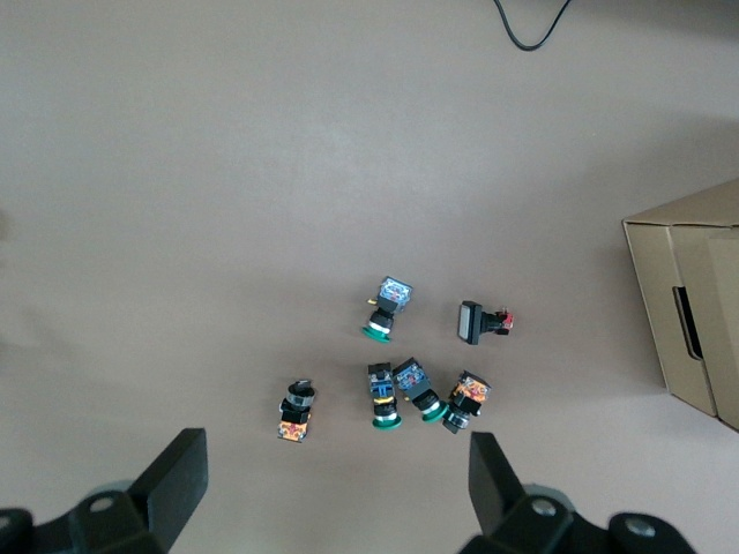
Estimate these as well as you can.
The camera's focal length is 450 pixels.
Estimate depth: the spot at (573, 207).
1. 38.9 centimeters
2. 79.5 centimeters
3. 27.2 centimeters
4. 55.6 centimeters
4
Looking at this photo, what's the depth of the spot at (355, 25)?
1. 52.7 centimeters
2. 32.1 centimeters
1
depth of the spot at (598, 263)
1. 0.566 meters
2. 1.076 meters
1
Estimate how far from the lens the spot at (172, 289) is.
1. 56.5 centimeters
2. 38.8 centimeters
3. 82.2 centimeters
1
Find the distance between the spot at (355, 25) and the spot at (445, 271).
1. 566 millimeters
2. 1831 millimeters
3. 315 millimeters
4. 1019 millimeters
3
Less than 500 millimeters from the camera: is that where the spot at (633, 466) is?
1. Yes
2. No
2
